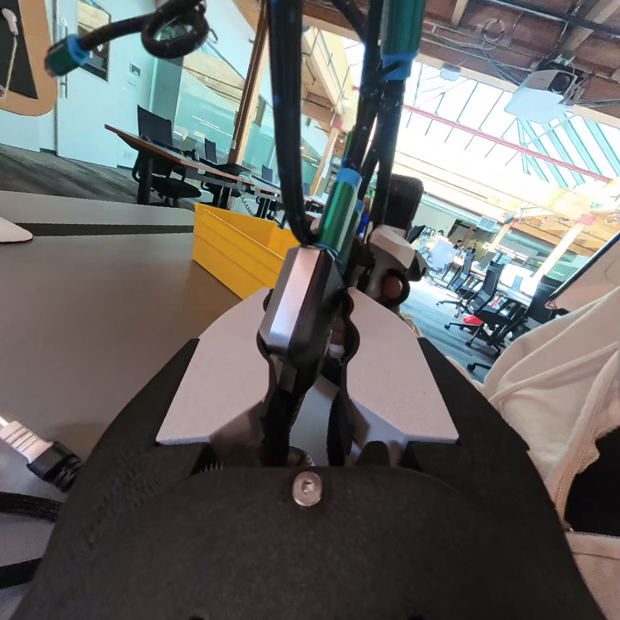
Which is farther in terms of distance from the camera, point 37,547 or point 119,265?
point 119,265

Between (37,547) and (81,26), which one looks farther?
(81,26)

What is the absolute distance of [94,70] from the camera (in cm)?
369.7

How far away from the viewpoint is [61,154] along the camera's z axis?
3763 mm

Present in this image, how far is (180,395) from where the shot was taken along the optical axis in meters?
0.072

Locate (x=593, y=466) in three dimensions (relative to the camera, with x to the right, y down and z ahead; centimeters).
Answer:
(17.0, 9.4, 15.6)

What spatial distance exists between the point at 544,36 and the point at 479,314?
317.9 centimetres

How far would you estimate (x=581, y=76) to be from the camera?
251.6 cm

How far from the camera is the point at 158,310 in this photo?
32.1 centimetres

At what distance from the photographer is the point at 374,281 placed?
18.2 cm

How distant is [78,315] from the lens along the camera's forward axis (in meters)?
0.263

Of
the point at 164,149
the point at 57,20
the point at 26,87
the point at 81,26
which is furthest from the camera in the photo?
the point at 81,26

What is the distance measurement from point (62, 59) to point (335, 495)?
338 mm

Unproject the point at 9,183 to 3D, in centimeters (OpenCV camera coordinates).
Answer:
(-260.4, -109.3, 225.4)

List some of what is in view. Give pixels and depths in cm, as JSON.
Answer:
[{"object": "green HDMI plug", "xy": [338, 214], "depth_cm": 9.9}, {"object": "yellow bin", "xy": [234, 248], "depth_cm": 41.7}, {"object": "grey table", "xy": [84, 302], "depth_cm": 28.4}, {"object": "black switch", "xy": [285, 302], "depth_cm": 9.0}]

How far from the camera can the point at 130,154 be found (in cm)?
466.9

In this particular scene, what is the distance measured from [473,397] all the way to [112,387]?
0.247 metres

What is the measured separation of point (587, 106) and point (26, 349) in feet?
16.431
